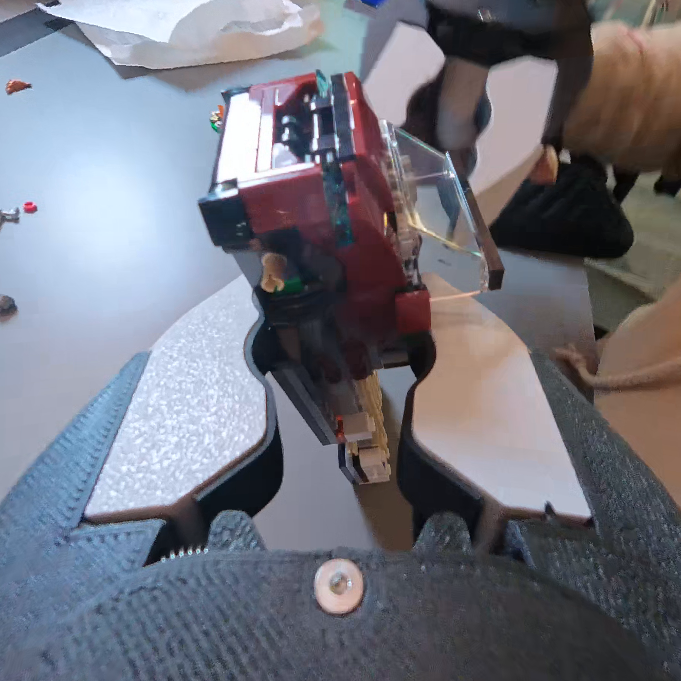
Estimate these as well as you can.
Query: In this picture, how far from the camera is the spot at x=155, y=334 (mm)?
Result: Roughly 243 millimeters.
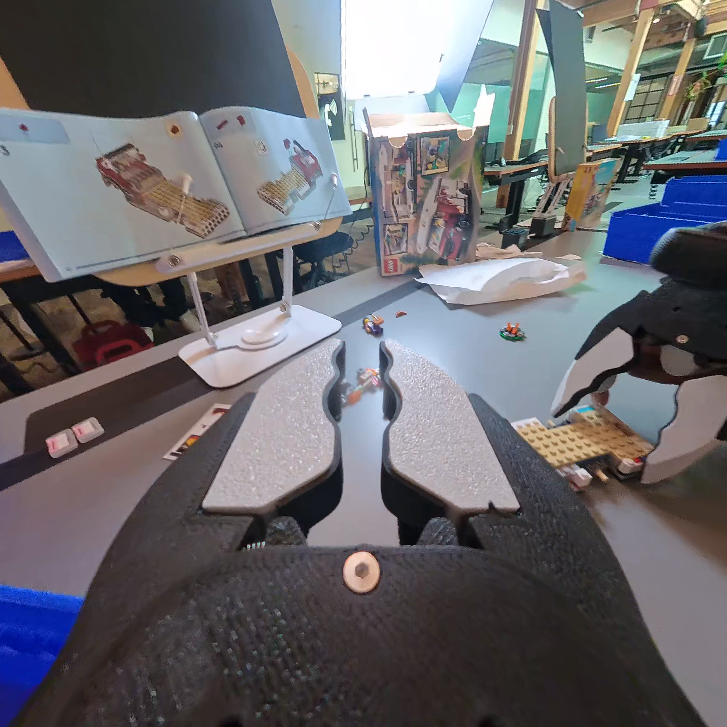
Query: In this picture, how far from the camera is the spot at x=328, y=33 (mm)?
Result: Roughly 4033 millimeters.
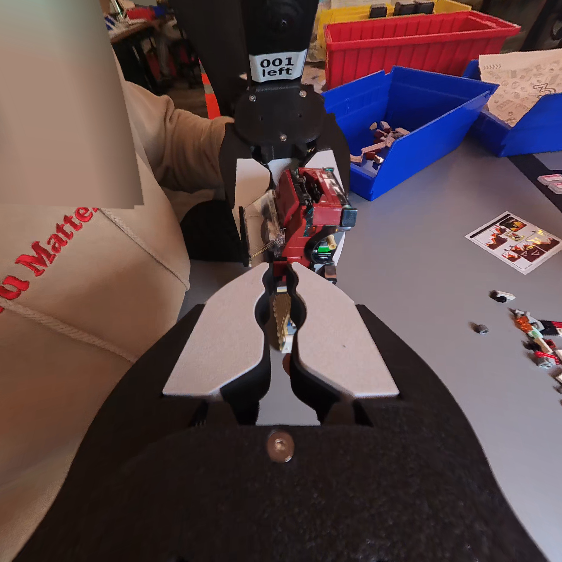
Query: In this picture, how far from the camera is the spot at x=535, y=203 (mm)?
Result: Roughly 369 millimeters.
